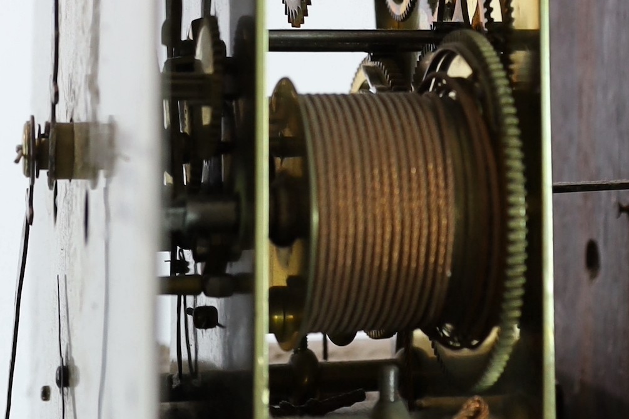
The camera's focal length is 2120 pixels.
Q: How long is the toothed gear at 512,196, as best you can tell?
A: Roughly 6.9 cm.
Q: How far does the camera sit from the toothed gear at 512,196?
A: Roughly 41.5 cm.
